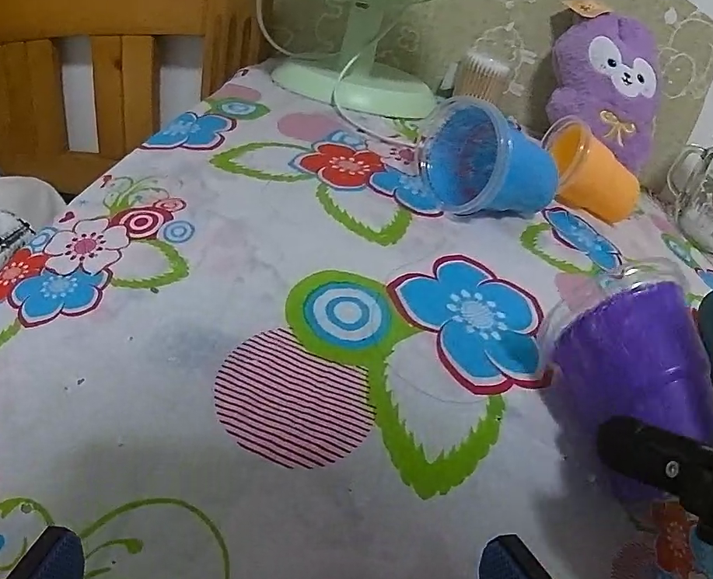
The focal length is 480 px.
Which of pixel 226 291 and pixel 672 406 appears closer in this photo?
pixel 672 406

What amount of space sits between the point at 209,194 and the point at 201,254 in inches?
2.29

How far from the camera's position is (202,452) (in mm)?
137

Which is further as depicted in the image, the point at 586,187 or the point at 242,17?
the point at 242,17

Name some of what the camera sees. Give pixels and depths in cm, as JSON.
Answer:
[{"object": "cloth", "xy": [134, 412], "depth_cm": 14.1}, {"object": "purple cup", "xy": [634, 357], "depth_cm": 15.5}]

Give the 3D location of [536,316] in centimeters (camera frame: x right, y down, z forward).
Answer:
(9.5, 1.1, 24.1)

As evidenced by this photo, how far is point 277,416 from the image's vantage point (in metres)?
0.15

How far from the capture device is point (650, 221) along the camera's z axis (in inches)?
18.22

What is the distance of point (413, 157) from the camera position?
1.180ft

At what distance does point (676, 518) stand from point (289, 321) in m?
0.20

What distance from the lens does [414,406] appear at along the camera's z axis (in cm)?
17.4

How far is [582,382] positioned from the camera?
0.17 meters

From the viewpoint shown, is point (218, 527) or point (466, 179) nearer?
point (218, 527)

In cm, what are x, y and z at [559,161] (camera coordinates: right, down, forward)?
(17.9, -11.9, 38.6)

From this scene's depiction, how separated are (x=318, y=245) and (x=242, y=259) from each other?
0.04 m

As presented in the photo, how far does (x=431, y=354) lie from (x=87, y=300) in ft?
0.47

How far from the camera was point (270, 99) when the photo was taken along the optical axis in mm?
410

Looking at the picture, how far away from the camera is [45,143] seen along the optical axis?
2.019 feet
